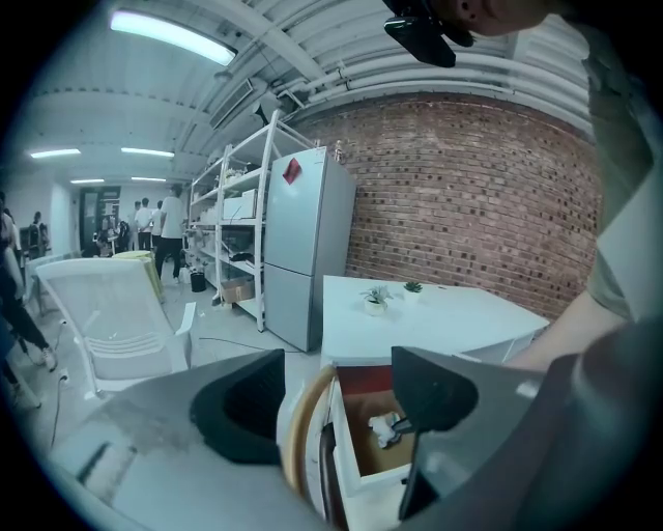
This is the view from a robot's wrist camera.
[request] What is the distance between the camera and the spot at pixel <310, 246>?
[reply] ~95.8 cm
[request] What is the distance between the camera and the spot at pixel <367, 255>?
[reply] ~138.1 cm
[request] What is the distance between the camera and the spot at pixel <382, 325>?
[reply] ~40.1 cm
